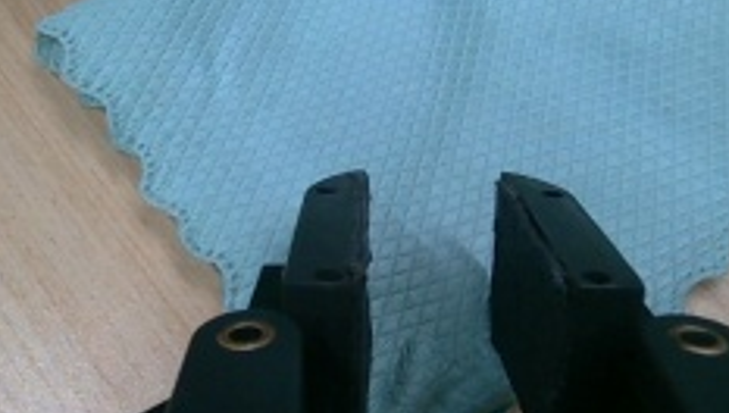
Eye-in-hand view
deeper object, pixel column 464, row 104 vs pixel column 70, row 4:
Pixel column 70, row 4
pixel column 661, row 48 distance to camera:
14 centimetres
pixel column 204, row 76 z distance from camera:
13 centimetres
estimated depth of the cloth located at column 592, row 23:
14 centimetres
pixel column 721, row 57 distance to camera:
14 centimetres
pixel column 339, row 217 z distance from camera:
9 centimetres
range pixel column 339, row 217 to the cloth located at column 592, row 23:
9 centimetres
